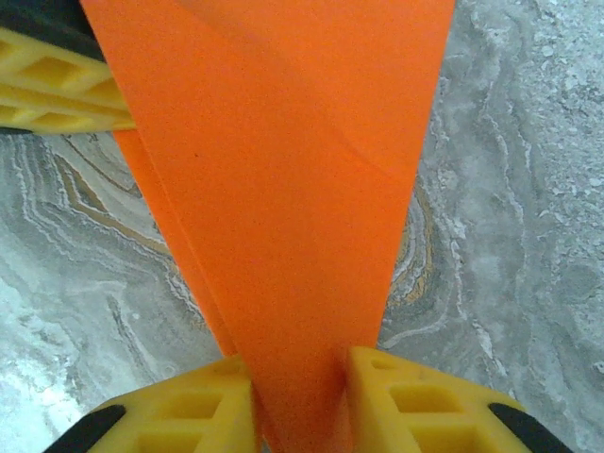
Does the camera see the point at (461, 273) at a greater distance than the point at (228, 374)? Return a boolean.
true
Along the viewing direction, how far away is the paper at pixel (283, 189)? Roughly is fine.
4 inches
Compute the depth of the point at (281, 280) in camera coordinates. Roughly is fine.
4 inches
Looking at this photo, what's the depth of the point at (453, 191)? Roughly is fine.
4 inches
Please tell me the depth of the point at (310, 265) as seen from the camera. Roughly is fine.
4 inches
